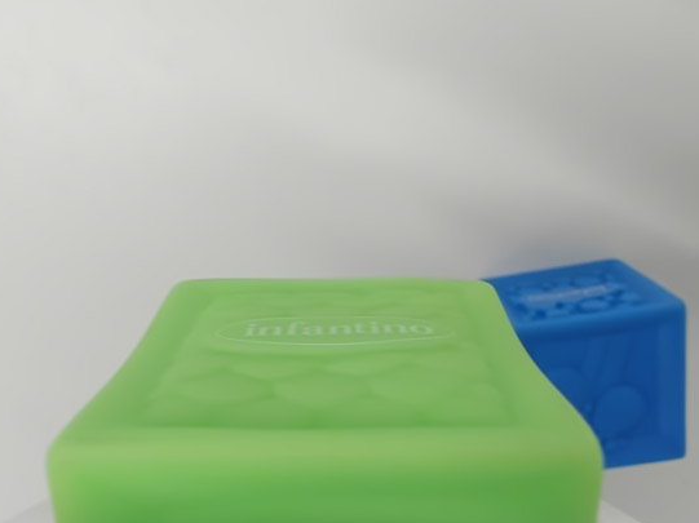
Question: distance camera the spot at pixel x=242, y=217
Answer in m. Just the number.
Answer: 0.243

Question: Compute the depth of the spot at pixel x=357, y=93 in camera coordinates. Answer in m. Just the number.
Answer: 0.233

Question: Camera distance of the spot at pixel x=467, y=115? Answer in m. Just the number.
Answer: 0.235

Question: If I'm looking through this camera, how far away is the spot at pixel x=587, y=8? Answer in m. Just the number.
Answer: 0.227

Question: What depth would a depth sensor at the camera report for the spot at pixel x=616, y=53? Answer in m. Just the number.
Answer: 0.231

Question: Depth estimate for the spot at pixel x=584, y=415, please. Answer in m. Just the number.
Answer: 0.212

